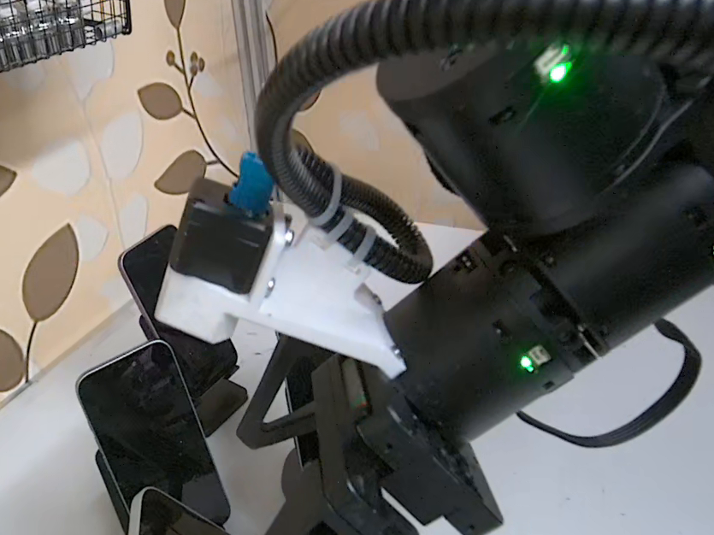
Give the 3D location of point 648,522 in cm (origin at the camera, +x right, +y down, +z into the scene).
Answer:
(19.5, 17.0, 45.1)

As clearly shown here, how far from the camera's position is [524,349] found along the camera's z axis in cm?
20.7

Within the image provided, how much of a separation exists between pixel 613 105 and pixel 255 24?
31.50 inches

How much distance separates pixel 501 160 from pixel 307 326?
0.246 ft

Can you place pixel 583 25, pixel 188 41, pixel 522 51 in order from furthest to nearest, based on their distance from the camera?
pixel 188 41
pixel 522 51
pixel 583 25

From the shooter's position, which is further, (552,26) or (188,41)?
(188,41)

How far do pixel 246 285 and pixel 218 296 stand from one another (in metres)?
0.01

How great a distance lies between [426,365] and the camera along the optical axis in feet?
0.70

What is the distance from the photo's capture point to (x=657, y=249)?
0.20 meters

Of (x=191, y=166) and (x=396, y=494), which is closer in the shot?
(x=396, y=494)

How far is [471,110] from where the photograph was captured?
0.531ft

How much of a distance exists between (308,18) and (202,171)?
0.24 m

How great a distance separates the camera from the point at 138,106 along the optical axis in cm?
72.8

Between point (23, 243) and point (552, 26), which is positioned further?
point (23, 243)

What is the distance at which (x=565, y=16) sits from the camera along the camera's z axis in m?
0.10

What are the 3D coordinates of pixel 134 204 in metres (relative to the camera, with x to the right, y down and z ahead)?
(-0.301, -0.082, 0.743)

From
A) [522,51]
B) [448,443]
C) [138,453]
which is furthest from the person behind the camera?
[138,453]

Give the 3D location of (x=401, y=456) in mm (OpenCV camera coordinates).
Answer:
(13, 58, 191)

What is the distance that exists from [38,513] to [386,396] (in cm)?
41.3

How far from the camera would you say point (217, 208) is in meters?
0.19

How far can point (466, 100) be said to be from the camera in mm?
160

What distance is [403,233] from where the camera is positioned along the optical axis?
22.6cm

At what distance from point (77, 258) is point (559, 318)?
2.025ft
